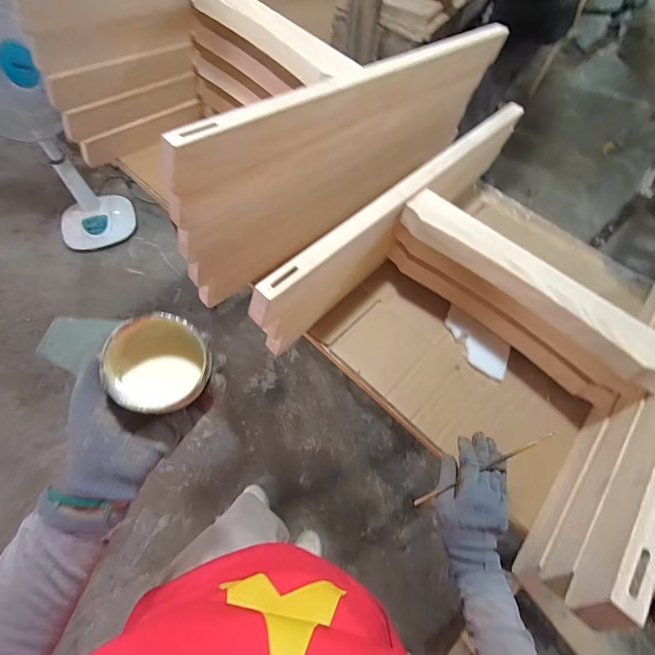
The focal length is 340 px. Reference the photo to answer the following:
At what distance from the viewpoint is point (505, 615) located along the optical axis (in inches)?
13.97

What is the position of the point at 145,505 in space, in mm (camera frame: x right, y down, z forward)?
(-625, 610, 1184)

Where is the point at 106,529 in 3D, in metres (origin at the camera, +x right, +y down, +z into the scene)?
(-0.175, 0.160, 0.273)

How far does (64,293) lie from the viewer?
156.6 cm

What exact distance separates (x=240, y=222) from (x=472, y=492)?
19.79 inches

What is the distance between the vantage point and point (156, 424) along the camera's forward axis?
0.303 metres

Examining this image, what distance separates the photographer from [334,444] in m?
1.316

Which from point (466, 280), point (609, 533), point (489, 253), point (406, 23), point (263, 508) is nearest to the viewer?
point (609, 533)

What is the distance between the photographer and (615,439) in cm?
47.8

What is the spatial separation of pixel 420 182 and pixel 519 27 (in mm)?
1133

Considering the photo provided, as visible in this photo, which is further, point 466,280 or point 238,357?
point 238,357

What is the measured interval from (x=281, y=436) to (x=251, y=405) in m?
0.169

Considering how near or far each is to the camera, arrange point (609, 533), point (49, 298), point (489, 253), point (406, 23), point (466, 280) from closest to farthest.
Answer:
point (609, 533) → point (489, 253) → point (466, 280) → point (406, 23) → point (49, 298)

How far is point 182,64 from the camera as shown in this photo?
0.797m

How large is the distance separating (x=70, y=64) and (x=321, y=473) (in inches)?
51.18

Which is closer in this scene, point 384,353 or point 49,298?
point 384,353

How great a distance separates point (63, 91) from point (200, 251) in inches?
19.79

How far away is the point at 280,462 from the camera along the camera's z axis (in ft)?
4.226

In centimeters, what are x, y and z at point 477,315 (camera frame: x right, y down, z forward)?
(28.0, -2.3, 64.4)

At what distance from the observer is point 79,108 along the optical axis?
28.63 inches

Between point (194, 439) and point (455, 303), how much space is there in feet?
3.594

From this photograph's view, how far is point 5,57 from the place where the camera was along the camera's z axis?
1.117 m

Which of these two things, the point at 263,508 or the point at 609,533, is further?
the point at 263,508
